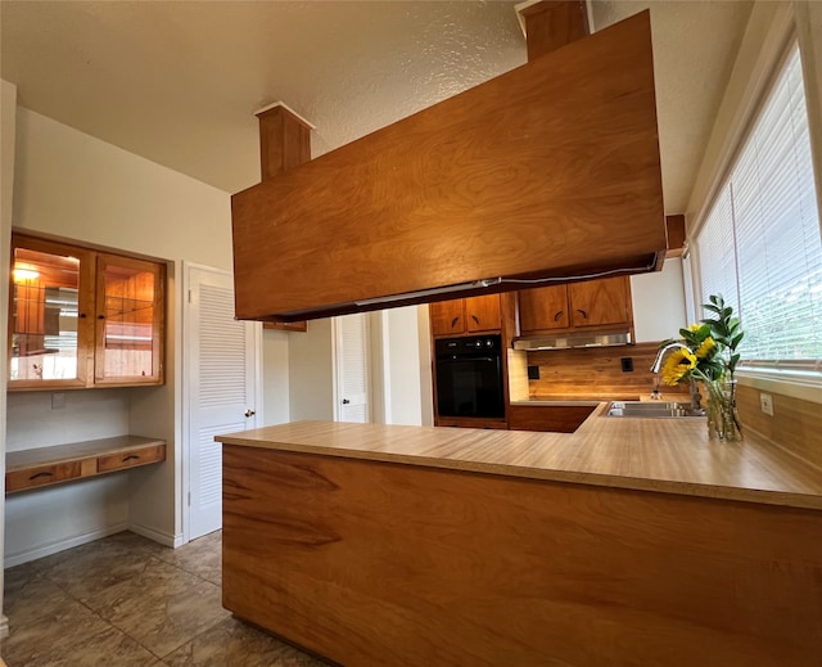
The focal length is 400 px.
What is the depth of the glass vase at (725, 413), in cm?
141.1
